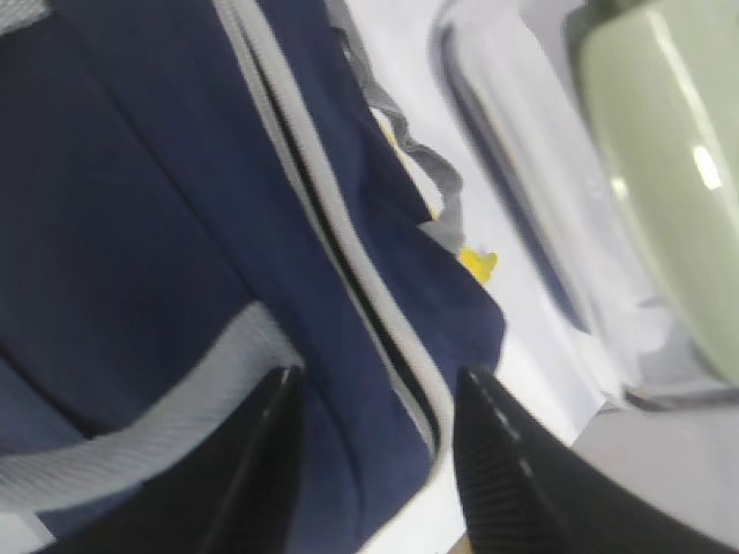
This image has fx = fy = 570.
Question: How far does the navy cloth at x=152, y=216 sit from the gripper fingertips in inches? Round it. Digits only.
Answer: 3

